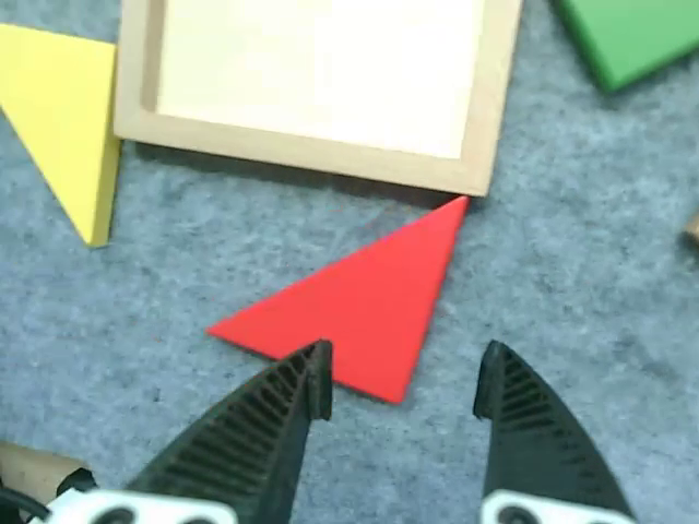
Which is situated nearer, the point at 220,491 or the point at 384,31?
the point at 220,491

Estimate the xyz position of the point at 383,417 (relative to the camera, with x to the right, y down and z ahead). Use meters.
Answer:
(0.008, 0.052, 0.166)

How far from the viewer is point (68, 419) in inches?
7.42

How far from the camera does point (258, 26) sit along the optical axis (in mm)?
158

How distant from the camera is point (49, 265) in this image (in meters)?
0.18

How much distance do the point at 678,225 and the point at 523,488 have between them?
10.2 centimetres

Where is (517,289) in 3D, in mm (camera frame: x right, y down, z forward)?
(49, 9, 153)

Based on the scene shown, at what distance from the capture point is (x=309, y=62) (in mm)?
156

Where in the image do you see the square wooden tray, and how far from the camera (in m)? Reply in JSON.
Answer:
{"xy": [481, 131], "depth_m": 0.142}

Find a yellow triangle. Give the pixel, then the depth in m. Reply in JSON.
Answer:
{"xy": [66, 120], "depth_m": 0.169}

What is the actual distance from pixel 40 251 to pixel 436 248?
5.80 inches

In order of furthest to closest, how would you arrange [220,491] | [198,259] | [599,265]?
[198,259]
[599,265]
[220,491]

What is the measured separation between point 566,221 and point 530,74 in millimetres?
45

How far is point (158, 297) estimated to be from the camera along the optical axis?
178 mm

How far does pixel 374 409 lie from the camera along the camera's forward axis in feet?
0.55

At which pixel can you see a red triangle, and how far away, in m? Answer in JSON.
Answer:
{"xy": [360, 300], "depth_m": 0.156}

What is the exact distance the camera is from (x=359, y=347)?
0.16m

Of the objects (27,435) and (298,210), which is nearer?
(298,210)

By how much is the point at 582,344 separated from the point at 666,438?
0.122ft

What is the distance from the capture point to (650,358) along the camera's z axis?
14.8cm
